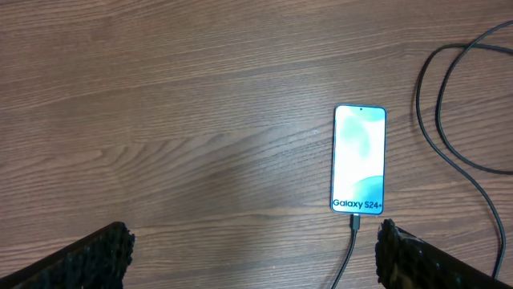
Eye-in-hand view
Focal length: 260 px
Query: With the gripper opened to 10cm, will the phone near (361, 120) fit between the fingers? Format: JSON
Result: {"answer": true}
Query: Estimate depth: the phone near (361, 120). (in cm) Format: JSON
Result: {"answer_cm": 39}
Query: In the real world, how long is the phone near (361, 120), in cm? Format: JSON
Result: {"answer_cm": 16}
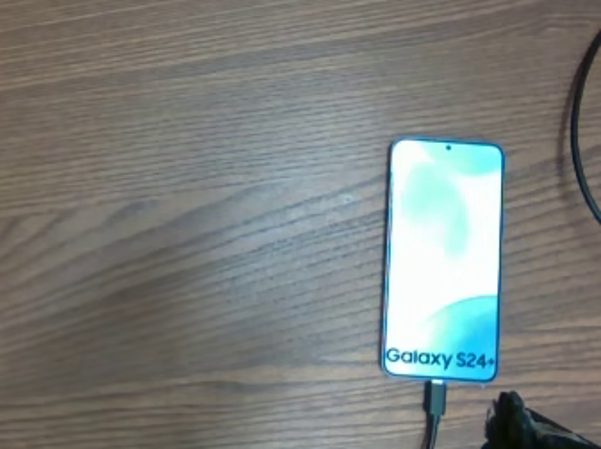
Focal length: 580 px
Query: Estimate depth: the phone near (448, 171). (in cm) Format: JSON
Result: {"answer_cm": 39}
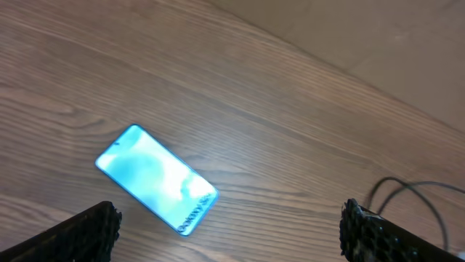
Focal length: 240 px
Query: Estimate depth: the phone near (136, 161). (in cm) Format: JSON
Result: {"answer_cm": 31}
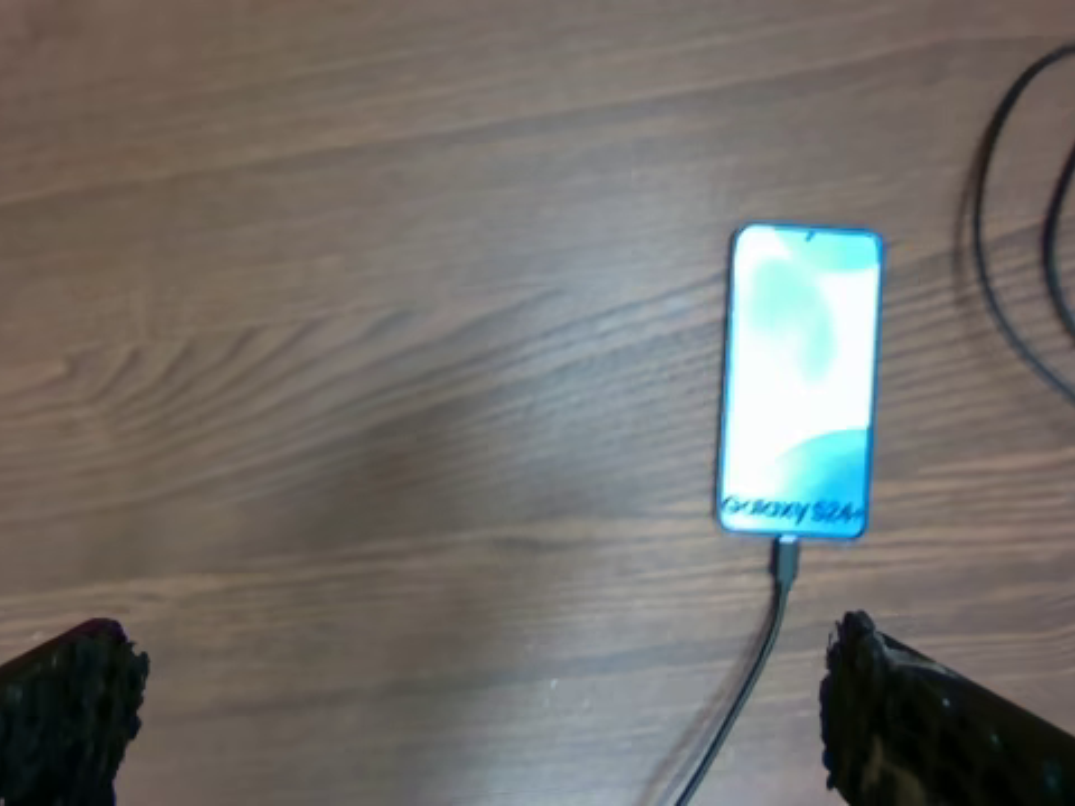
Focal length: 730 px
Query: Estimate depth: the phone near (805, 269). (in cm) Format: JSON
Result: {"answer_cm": 37}
